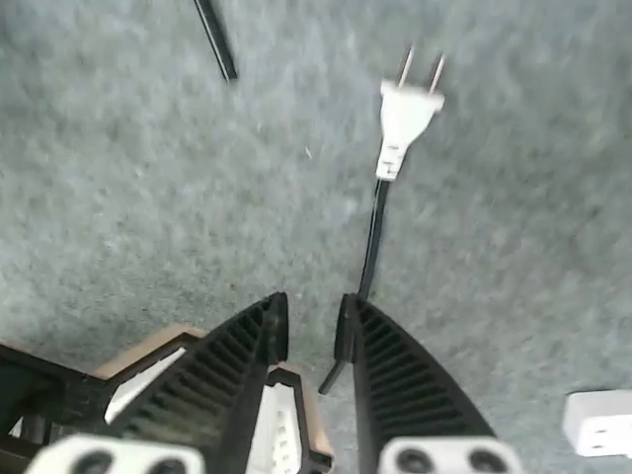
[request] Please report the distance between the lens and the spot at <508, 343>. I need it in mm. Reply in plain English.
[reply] About 235mm.
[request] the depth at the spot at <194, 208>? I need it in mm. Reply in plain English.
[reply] Maybe 208mm.
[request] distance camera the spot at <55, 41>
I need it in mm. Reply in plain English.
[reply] That's 180mm.
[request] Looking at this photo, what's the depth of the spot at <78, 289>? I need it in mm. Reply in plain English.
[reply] It's roughly 225mm from the lens.
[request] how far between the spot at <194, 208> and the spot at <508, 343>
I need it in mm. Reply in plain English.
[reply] 174mm or so.
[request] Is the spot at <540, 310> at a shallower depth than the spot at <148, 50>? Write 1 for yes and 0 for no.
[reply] 0
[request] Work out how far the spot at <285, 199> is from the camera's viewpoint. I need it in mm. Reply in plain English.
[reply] The spot at <285, 199> sits about 205mm away.
